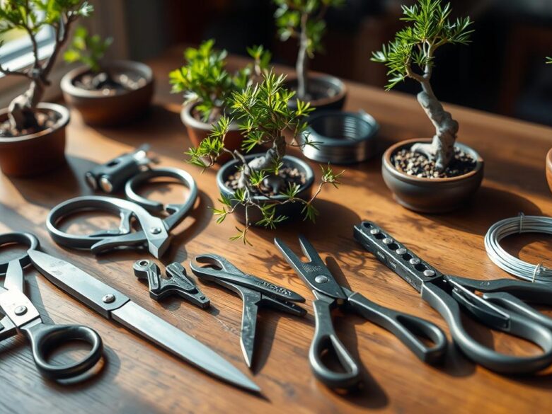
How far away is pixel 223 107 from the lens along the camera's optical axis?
3.86 ft

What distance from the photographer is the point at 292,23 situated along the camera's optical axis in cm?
133

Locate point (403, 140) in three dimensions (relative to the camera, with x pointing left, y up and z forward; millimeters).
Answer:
(-235, 122, 1238)

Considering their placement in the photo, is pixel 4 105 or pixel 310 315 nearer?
pixel 310 315

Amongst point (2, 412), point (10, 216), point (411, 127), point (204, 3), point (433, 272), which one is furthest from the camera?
point (204, 3)

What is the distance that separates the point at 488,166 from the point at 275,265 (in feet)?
1.47

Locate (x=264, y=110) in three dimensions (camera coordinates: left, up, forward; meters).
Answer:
(0.02, 0.13, 0.91)

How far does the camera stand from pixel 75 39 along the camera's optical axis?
1.48 meters

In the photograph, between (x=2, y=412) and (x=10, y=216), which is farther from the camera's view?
(x=10, y=216)

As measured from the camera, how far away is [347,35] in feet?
7.36

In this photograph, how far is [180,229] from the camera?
3.37ft

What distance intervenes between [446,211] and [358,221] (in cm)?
14

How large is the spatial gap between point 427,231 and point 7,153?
2.30 ft

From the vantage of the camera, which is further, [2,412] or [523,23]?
[523,23]

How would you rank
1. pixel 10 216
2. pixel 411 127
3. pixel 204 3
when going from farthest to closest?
pixel 204 3 > pixel 411 127 > pixel 10 216

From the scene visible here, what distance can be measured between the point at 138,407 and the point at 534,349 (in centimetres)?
46

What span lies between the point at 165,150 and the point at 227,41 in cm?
91

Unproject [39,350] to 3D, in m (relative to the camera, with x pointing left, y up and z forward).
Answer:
(0.27, -0.17, 0.78)

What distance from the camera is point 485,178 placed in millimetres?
1125

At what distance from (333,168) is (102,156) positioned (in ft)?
1.39

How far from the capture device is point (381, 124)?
1308mm

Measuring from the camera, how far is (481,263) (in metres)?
0.93

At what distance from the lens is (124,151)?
1244 millimetres
